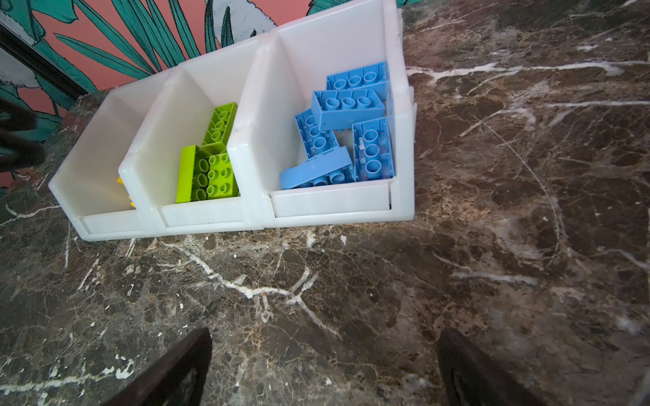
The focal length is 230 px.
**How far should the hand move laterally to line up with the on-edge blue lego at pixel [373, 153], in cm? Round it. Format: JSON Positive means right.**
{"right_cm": 5}

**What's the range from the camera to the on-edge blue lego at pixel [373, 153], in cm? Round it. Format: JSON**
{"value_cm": 20}

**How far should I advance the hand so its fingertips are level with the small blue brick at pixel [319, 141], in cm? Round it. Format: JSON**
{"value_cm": 16}

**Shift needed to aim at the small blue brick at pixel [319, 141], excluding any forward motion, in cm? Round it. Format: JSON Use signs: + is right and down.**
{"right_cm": 0, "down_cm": -4}

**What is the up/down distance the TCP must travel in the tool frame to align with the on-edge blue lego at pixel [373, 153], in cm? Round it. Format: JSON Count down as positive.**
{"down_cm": -4}

